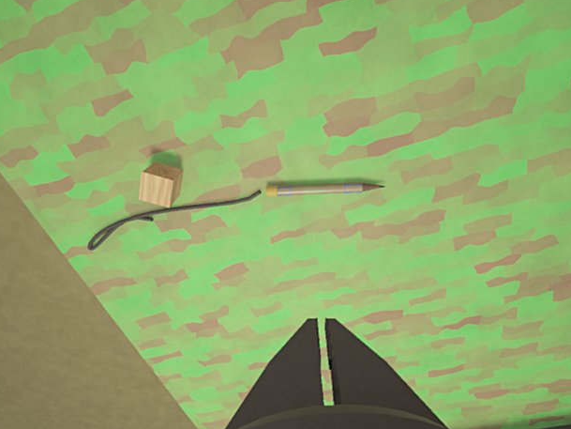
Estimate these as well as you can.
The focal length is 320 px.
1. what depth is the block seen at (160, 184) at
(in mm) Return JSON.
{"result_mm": 349}
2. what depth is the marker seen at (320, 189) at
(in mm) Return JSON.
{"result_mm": 365}
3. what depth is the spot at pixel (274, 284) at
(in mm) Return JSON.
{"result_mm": 444}
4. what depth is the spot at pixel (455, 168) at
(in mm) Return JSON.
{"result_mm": 358}
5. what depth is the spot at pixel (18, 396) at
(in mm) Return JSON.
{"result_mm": 1864}
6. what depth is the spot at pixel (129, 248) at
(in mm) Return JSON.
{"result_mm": 429}
